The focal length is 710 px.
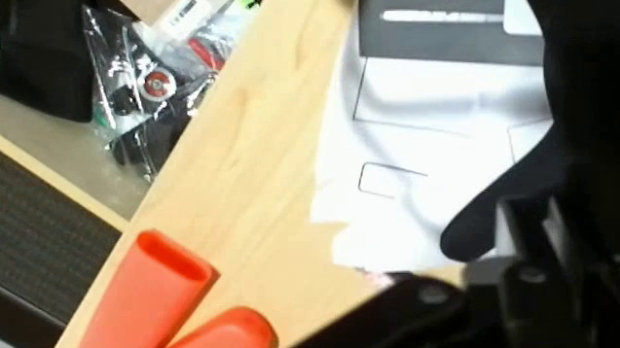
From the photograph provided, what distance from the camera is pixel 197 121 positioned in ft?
1.19

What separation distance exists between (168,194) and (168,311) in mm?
64

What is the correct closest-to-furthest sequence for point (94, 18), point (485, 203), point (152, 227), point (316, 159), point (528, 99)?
point (528, 99), point (485, 203), point (316, 159), point (152, 227), point (94, 18)

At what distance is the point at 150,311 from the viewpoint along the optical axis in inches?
15.69

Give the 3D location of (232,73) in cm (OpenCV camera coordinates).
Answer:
(-3.6, -4.8, 34.7)

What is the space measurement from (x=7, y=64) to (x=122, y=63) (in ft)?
0.30

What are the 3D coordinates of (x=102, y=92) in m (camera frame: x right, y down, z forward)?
(-0.155, -0.062, 0.574)

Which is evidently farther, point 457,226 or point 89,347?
point 89,347

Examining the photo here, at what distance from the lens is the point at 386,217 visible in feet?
1.15

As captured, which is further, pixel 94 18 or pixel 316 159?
pixel 94 18

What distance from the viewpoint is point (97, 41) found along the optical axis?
1.859ft

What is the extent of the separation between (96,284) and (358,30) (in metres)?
0.22

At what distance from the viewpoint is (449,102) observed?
305 millimetres

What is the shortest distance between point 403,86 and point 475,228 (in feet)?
0.24

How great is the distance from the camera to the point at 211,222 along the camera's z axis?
38.7 cm

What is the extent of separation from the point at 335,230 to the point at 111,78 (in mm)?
282

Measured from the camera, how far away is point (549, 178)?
284 millimetres

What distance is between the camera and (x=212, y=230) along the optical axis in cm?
38.9

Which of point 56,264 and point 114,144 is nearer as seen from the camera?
point 114,144

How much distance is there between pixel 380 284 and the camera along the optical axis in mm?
373

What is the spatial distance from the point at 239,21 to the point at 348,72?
245mm

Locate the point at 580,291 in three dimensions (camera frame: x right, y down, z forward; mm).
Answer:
(54, 23, 136)

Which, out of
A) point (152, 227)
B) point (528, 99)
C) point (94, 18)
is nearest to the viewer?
point (528, 99)
